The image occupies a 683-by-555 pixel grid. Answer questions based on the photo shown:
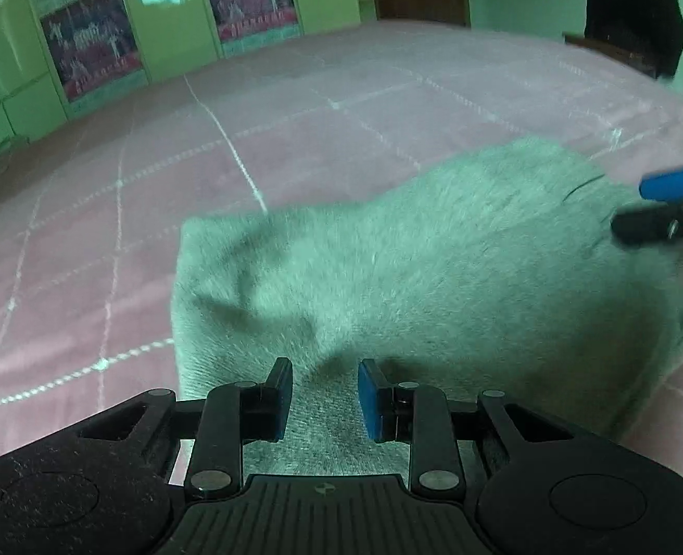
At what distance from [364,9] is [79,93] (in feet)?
5.138

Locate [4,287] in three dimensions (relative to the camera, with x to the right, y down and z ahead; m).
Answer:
(-0.383, 0.013, 0.325)

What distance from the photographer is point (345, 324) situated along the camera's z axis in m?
0.186

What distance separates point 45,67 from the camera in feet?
3.566

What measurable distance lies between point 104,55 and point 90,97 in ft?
0.624

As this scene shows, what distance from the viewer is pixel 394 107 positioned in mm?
448

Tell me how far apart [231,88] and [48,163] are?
1.429 ft

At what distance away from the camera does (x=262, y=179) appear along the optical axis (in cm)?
36.8

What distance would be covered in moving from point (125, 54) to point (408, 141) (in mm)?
1504

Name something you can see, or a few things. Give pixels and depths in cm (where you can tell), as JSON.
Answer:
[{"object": "pink quilted bed", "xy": [65, 237], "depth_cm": 37.1}, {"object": "grey fleece pants", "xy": [430, 289]}, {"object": "dark chair", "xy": [635, 2]}]

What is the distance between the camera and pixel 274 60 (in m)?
0.804

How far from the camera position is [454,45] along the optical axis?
0.673 m

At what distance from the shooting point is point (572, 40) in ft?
4.458

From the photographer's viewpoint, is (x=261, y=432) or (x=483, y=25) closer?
(x=261, y=432)

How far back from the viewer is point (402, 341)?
0.570 ft

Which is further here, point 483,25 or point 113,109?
point 483,25

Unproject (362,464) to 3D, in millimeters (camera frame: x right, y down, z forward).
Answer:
(9, 72, 139)

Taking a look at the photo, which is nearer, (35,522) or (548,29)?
(35,522)
